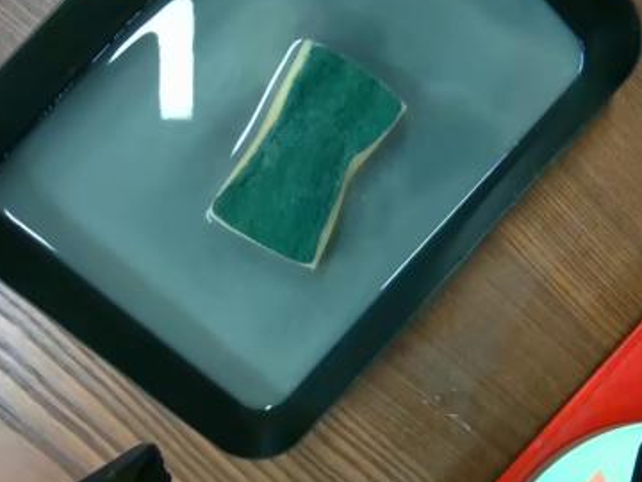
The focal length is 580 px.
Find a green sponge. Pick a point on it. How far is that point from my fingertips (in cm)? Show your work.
Where the fingertips would meet: pixel (395, 476), depth: about 9.5 cm
Green sponge: pixel (336, 111), depth: about 25.1 cm
Forward = object depth - fingertip depth = 25.1 - 9.5 = 15.6 cm
Right of the fingertips: about -2.7 cm
Down from the fingertips: about -10.3 cm
Straight-line distance = sqrt(forward^2 + right^2 + down^2) = sqrt(15.6^2 + (-2.7)^2 + (-10.3)^2) = 18.9 cm
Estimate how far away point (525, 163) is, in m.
0.284
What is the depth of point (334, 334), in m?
0.293
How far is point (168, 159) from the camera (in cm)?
26.9
